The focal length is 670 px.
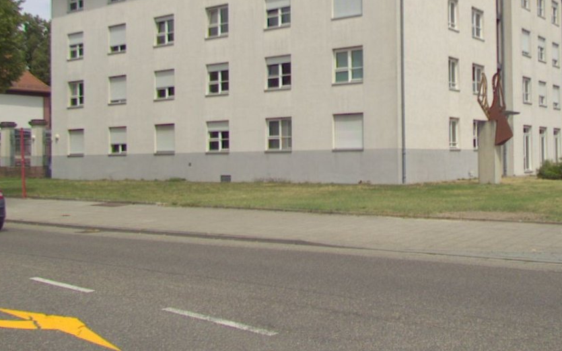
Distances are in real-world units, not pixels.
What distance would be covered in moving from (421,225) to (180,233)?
515 cm

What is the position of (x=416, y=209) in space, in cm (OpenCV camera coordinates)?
(337, 82, 1652)

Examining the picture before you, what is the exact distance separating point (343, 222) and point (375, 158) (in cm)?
1158

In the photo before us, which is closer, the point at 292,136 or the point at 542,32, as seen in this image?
the point at 292,136

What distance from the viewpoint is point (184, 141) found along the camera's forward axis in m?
33.6

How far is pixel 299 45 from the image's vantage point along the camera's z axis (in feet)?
94.9

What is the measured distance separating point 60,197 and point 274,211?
11851 mm

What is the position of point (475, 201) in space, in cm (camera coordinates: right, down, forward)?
(547, 71, 1849)

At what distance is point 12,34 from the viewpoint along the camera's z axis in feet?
81.9

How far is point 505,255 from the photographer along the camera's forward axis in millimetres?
10143

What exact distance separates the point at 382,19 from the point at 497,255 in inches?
692

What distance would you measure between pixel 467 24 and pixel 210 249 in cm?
2338

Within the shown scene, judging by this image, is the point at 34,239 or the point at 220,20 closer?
the point at 34,239

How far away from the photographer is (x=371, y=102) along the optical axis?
2668 centimetres

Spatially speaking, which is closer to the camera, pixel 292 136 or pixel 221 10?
pixel 292 136

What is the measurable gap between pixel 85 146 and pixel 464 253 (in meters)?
31.5

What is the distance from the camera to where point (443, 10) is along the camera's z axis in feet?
96.2

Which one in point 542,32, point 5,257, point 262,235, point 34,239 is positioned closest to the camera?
point 5,257

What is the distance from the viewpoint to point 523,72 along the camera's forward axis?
37356mm

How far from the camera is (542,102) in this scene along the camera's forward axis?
40578 mm

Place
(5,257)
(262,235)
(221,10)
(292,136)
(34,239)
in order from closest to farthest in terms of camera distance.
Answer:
(5,257)
(262,235)
(34,239)
(292,136)
(221,10)

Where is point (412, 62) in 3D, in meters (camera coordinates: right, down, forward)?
(5.42, -4.50, 27.00)

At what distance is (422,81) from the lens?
90.5 ft
